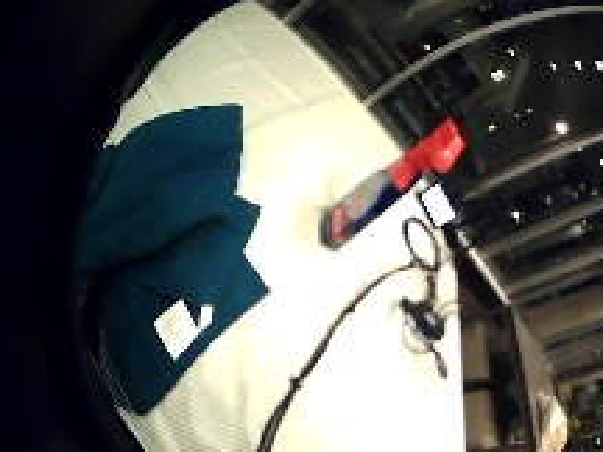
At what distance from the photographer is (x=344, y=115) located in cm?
65.1

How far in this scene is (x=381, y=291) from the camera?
1.275 ft

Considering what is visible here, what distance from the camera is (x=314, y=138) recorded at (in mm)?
501

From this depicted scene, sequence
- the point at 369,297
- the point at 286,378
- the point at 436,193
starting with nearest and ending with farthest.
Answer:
1. the point at 286,378
2. the point at 369,297
3. the point at 436,193

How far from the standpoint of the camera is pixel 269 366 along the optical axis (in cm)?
24.9

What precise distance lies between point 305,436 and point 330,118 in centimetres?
65.0

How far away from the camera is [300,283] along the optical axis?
327 millimetres

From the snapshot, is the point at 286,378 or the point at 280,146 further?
the point at 280,146

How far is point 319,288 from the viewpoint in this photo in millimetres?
335

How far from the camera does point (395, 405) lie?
0.872ft

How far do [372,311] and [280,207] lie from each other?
0.226 meters

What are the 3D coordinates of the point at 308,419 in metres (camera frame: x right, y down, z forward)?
(-0.024, 0.224, 0.221)

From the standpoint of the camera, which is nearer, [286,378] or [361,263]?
[286,378]

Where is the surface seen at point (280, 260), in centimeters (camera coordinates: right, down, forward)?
(-3.1, 4.6, 32.9)

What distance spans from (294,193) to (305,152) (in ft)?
0.378

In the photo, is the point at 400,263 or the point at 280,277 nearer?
the point at 280,277

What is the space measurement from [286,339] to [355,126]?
1.979ft

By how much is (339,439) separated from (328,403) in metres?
0.053

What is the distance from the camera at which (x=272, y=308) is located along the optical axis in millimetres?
291

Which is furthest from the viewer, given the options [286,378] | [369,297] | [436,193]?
[436,193]

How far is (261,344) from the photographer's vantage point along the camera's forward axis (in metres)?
0.260

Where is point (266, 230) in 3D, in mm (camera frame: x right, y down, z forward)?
(-52, 5, 344)

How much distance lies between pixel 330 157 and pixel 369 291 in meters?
0.297
